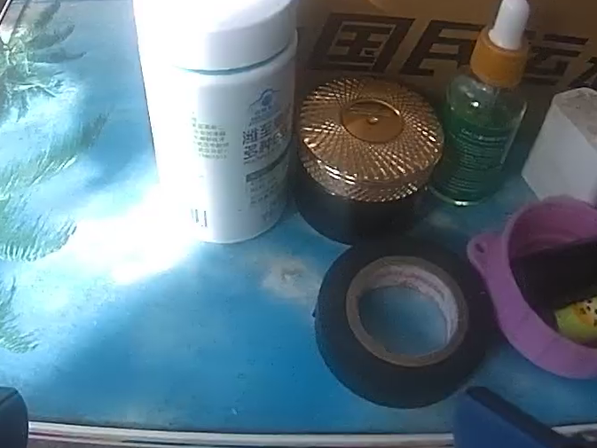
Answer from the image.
Comparing the real sizes of the black tape roll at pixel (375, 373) and the white charger plug, the larger is the black tape roll.
In image terms, the vertical direction the green dropper bottle at pixel (483, 105) must move to reach the white bottle at pixel (213, 9) is up.
For the white bottle at pixel (213, 9) versus the white charger plug in the camera frame, the vertical direction is up.
